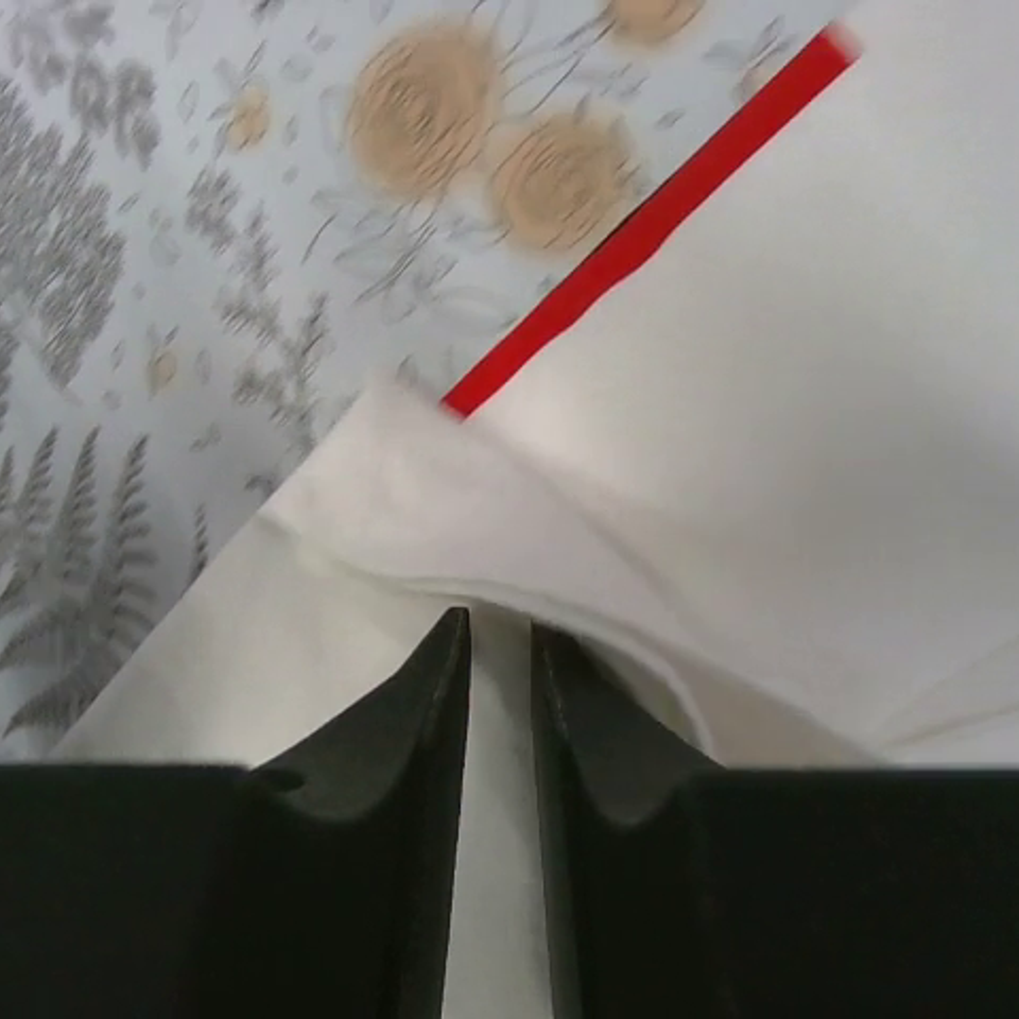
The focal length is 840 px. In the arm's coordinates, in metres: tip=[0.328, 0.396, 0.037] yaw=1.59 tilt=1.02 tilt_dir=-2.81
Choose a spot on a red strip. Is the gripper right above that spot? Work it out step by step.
Red strip: at (828, 54)
Where the gripper would land: (528, 623)
Gap right in the image ~ 0.057 m
Gap up in the image ~ 0.100 m
Image right, in the arm's axes = (cos(yaw), sin(yaw)) = (cos(1.59), sin(1.59)) = (-0.019, 1.000)
Image up, in the arm's axes = (-sin(yaw), cos(yaw)) = (-1.000, -0.019)
Move = gap right * image right + gap up * image up = 0.057 * (-0.019, 1.000) + 0.100 * (-1.000, -0.019) = (-0.101, 0.055) m
New position = tip + move = (0.328, 0.396) + (-0.101, 0.055) = (0.227, 0.451) m
Distance to move = sqrt((-0.101)**2 + 0.055**2) = 0.115 m
Lined up (within 0.02 m)? 0.115 >= 0.02, so no
